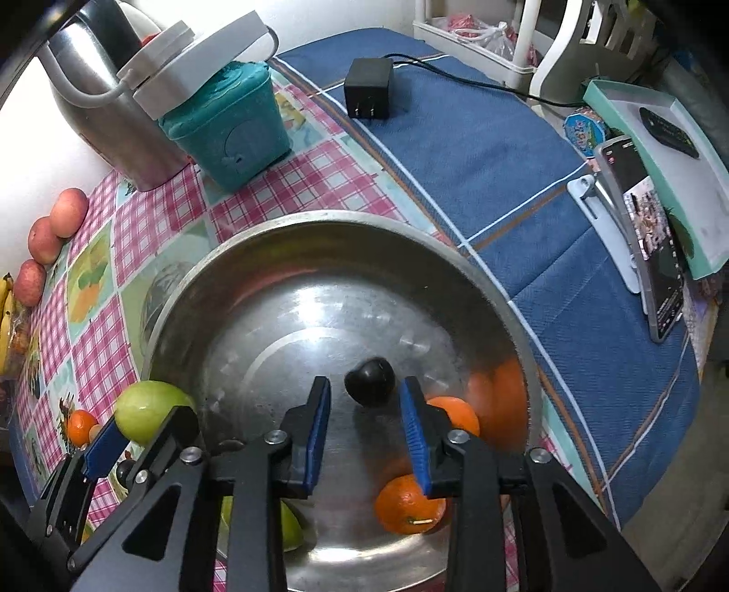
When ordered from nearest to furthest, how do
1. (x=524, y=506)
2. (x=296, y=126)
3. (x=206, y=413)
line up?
(x=524, y=506)
(x=206, y=413)
(x=296, y=126)

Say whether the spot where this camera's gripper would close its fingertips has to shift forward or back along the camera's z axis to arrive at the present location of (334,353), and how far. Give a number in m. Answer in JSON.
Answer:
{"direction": "forward", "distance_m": 0.032}

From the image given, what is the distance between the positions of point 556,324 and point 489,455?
13.0 cm

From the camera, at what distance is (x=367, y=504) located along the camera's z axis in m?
0.139

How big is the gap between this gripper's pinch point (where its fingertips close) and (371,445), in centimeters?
4.4

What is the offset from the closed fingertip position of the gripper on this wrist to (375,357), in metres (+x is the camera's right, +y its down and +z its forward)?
(0.006, -0.011, 0.028)

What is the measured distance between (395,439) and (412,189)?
0.537ft

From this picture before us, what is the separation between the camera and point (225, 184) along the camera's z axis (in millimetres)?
183

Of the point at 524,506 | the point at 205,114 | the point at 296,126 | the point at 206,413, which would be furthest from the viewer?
the point at 296,126

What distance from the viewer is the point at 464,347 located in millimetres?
148

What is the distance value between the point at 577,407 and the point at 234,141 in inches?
11.60

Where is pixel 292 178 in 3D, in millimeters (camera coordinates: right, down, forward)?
(-55, -105, 194)

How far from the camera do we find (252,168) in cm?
18.7

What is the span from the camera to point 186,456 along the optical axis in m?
0.062

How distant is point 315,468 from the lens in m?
0.071

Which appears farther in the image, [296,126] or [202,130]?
[296,126]

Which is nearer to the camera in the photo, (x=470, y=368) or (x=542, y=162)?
(x=470, y=368)

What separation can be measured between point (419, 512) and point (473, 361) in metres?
0.086

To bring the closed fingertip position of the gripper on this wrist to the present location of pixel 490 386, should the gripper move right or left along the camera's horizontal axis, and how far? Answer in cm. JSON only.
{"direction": "right", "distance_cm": 6.8}

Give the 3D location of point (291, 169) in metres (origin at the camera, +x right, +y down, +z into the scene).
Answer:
(-0.058, -0.115, 0.197)

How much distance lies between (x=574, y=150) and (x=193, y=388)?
39.0cm

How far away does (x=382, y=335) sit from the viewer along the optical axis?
0.526 feet

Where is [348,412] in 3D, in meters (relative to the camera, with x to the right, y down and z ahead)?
(-0.008, 0.057, 0.153)

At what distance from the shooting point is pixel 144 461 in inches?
2.76

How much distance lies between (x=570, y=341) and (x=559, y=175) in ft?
0.483

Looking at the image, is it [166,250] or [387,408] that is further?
[166,250]

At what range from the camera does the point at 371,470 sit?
0.473 feet
